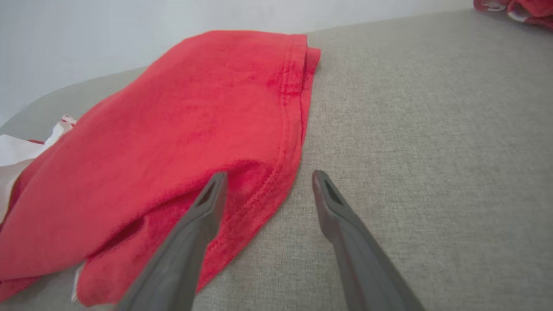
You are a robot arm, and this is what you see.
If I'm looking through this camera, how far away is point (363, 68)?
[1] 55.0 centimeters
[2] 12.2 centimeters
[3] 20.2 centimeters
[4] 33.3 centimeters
3
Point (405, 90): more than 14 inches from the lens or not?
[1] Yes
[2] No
2
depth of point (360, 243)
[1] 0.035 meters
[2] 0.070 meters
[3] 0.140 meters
2
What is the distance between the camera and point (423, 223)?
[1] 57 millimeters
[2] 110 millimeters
2
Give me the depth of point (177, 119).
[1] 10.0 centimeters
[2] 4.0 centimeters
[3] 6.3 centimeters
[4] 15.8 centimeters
4
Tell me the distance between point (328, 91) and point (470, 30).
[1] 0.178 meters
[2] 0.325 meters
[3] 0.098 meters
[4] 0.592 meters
1
